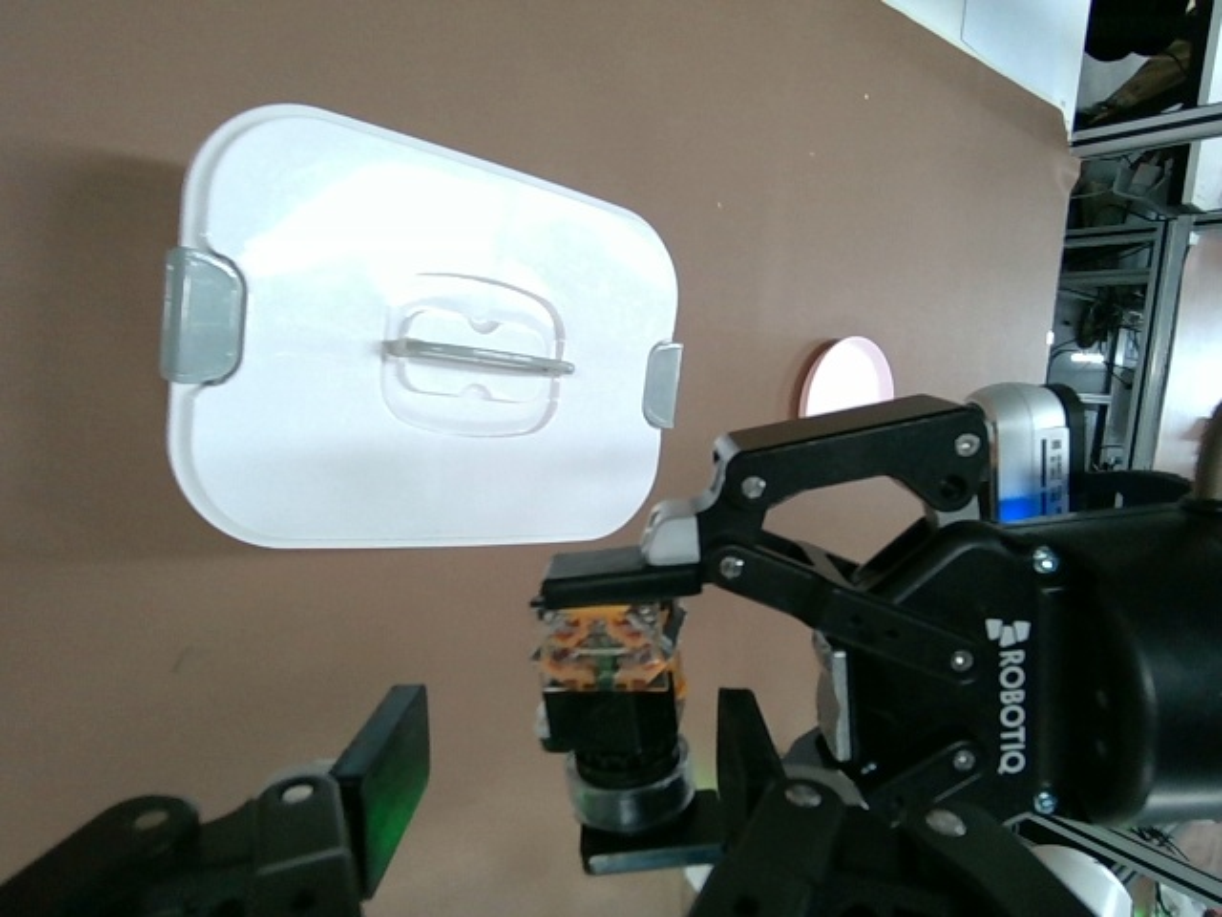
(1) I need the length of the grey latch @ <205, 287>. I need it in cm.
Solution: 6.4 cm
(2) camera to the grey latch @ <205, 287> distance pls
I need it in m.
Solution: 0.363 m
